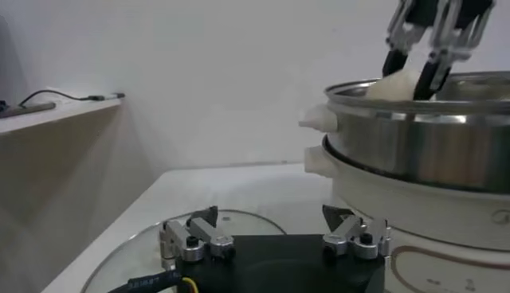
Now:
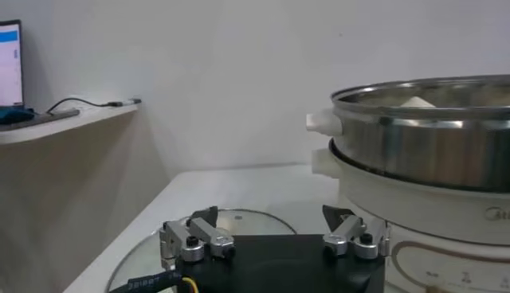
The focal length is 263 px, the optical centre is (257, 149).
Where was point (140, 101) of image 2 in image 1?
[124, 95]
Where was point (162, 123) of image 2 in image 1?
[147, 118]
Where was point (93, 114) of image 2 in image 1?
[71, 108]
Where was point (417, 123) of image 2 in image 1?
[418, 118]
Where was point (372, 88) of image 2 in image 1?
[369, 84]
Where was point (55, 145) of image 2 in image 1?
[31, 141]
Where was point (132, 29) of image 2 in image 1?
[115, 19]
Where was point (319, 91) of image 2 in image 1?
[311, 88]
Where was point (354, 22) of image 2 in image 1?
[347, 17]
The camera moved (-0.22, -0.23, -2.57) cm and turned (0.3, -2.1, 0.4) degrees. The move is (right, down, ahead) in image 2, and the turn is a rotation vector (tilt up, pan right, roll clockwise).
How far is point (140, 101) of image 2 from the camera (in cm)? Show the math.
In image 1: (124, 95)
Lens distortion: small
Corrected for the turn = (124, 95) rotated by (-0.3, 2.1, -0.4) degrees = (136, 98)
Parallax in x = 136 - 140 = -4 px, too small to triangulate
Estimated depth: about 71.8 cm
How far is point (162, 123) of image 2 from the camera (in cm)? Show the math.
In image 1: (147, 118)
Lens distortion: small
Corrected for the turn = (147, 118) rotated by (-0.3, 2.1, -0.4) degrees = (158, 121)
Parallax in x = 158 - 162 = -4 px, too small to triangulate
Estimated depth: about 73.3 cm
